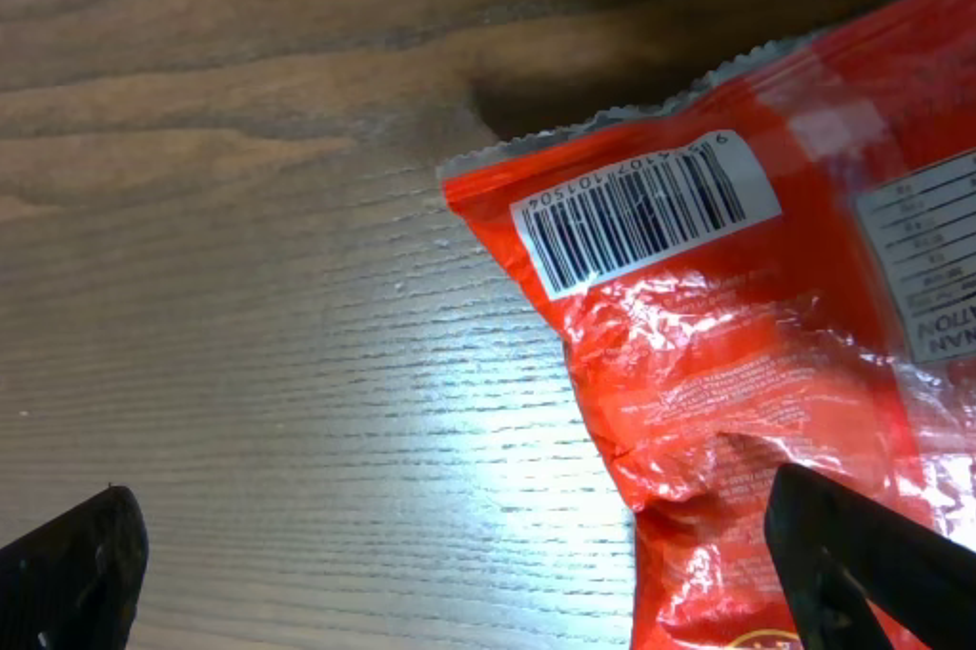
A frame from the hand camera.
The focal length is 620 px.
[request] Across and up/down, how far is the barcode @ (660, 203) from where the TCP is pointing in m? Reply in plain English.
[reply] Needs 0.040 m to the right and 0.041 m up to point at the barcode @ (660, 203).
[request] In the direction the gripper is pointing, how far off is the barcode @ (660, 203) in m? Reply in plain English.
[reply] Approximately 0.038 m.
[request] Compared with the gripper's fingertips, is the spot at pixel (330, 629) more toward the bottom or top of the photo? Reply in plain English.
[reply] The spot at pixel (330, 629) is closer to the bottom edge than the gripper's fingertips.
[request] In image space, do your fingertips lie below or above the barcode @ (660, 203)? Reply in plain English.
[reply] The fingertips appear below the barcode @ (660, 203) in the image.
